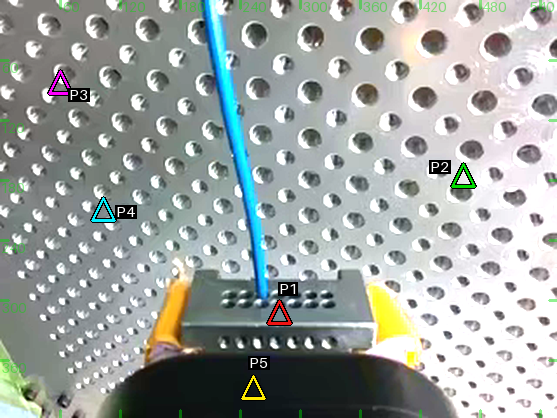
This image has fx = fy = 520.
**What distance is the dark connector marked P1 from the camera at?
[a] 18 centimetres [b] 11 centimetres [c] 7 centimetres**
b

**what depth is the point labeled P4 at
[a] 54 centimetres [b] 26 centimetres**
b

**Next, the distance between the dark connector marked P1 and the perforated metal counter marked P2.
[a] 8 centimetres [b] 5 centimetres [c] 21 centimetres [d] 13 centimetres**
d

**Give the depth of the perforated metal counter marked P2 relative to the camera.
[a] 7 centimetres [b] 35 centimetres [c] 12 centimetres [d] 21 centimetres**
d

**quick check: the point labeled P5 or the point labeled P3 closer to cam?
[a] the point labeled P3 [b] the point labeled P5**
b

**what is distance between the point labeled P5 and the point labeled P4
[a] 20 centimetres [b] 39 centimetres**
a

